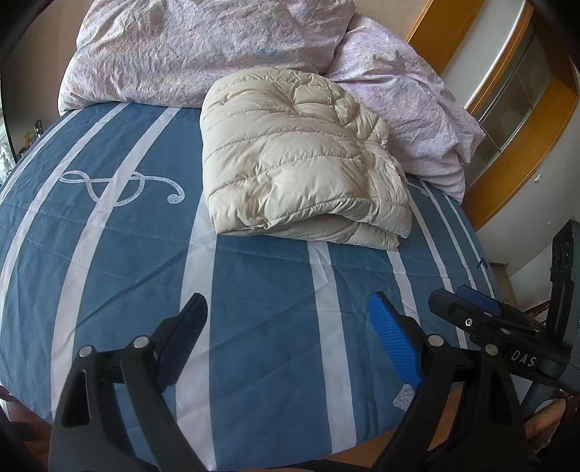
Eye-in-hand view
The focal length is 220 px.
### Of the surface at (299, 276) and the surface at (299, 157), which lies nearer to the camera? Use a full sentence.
Looking at the surface at (299, 276) and the surface at (299, 157), what sits nearer the lens is the surface at (299, 157).

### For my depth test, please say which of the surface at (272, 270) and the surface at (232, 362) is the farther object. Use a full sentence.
Looking at the surface at (272, 270) and the surface at (232, 362), the one further back is the surface at (272, 270).

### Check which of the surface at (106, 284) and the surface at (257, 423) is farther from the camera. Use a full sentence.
Of the two, the surface at (106, 284) and the surface at (257, 423), the farther is the surface at (106, 284).

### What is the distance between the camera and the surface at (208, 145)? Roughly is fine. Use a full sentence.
The surface at (208, 145) is at a depth of 199 millimetres.

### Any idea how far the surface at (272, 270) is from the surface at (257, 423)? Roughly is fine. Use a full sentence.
The straight-line distance between the surface at (272, 270) and the surface at (257, 423) is 151 millimetres.

